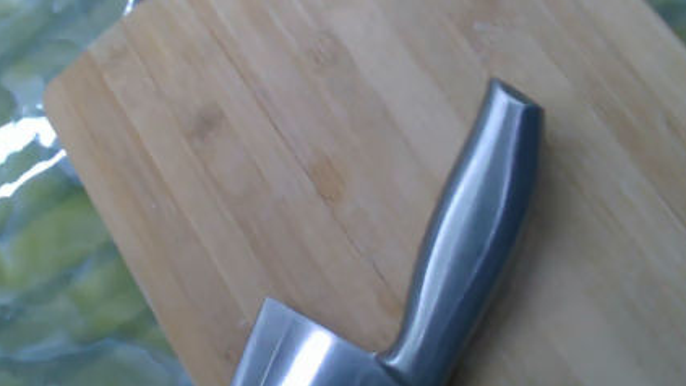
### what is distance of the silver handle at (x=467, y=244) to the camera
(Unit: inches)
10.3 in

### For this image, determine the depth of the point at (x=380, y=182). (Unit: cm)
29.6 cm

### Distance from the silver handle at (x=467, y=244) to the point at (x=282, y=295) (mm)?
86 mm

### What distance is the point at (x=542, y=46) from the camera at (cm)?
28.2 cm

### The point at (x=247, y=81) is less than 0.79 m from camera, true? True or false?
true

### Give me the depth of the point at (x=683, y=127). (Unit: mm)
264 mm

